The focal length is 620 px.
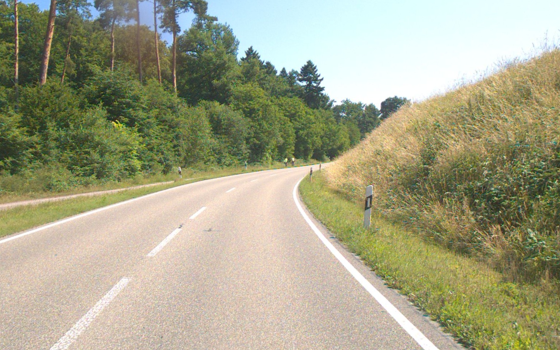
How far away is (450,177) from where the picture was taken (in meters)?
15.1

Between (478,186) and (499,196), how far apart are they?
1792 mm

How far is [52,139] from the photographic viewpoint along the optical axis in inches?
1710

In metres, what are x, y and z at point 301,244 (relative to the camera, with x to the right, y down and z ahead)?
(0.39, 1.20, 11.31)

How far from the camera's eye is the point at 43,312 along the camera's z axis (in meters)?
6.10

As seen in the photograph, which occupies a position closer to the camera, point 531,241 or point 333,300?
point 333,300

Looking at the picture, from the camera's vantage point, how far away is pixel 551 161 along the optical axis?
1121 cm

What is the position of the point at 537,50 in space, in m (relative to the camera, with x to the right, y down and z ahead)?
(7.87, -3.63, 19.36)

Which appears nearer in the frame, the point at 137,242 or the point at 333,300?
the point at 333,300

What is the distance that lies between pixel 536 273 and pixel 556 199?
1.52m

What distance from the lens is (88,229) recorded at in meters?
13.2

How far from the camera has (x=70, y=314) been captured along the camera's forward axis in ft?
19.8

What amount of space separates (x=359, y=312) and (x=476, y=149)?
9369mm

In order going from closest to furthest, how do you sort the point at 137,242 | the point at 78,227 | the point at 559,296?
the point at 559,296 < the point at 137,242 < the point at 78,227

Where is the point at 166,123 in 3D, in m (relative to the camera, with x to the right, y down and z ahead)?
(-11.58, -5.05, 63.22)

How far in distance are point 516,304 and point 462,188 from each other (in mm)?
7248

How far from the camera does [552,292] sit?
7.14 meters

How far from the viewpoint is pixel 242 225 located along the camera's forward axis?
574 inches

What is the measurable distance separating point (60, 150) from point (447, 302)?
40527mm

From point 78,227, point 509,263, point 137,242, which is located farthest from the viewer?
point 78,227

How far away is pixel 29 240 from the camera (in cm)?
1126

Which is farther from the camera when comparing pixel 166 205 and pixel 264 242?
pixel 166 205

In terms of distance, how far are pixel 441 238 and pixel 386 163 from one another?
12.0 metres
